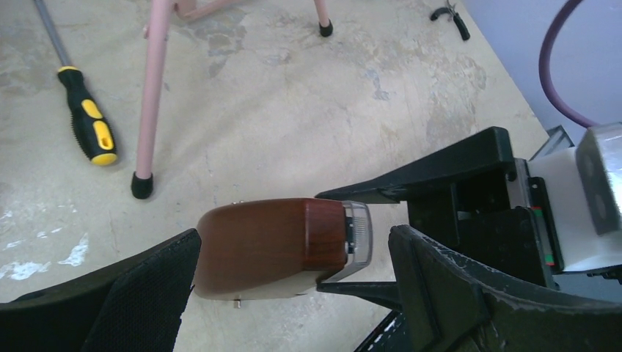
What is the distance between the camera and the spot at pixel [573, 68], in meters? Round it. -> 0.60 m
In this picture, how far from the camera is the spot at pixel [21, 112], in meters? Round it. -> 0.29 m
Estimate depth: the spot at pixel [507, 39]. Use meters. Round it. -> 0.66 m
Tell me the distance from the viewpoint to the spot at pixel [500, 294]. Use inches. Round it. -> 3 in
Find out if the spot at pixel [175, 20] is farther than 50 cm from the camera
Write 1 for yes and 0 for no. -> 0
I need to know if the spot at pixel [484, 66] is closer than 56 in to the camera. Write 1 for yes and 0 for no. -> 1
